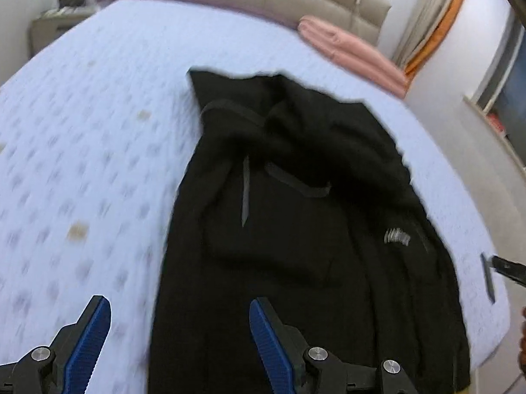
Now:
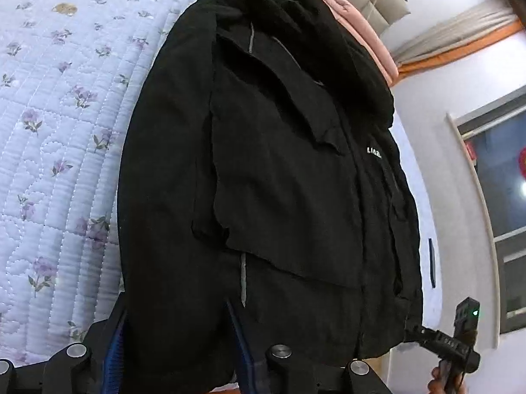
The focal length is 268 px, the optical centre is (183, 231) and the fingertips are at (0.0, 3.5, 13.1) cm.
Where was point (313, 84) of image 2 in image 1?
[314, 206]
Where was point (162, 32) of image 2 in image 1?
[163, 232]
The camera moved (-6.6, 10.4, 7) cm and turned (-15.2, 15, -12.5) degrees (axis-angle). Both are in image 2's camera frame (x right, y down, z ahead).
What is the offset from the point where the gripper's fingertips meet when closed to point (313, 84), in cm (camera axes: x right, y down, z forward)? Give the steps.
Match in image 1: (314, 206)
Lens distortion: too large to triangulate
Depth by eye ≈ 23.5 cm
Right of the camera ≈ 14.1 cm
Down from the camera ≈ -16.1 cm
From the fingertips = (right, down, depth) - fingertips = (14.1, -16.1, 23.5) - (0.0, 3.5, 13.1) = (14.1, -19.6, 10.4) cm
If I closed now, would that point be between the fingertips? no
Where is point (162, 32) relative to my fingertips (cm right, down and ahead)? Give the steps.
Match in image 1: (163, 232)
Lens distortion: too large to triangulate
Depth by eye ≈ 18.9 cm
Right of the camera ≈ -1.9 cm
Down from the camera ≈ -17.7 cm
From the fingertips = (right, down, depth) - fingertips = (-1.9, -17.7, 18.9) - (0.0, 3.5, 13.1) = (-1.9, -21.2, 5.8) cm
If I closed now, would that point be between the fingertips? no
